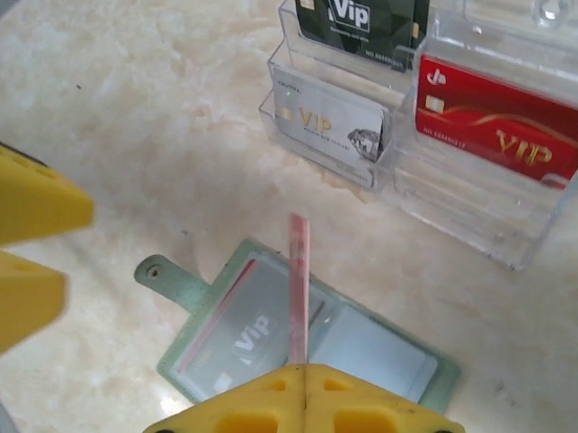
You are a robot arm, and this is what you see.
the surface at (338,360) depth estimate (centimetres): 23
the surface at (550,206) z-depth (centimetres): 23
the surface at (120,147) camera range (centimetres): 37
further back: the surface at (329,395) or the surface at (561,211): surface at (561,211)
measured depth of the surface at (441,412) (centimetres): 21
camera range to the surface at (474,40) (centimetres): 21
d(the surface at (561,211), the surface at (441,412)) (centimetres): 13
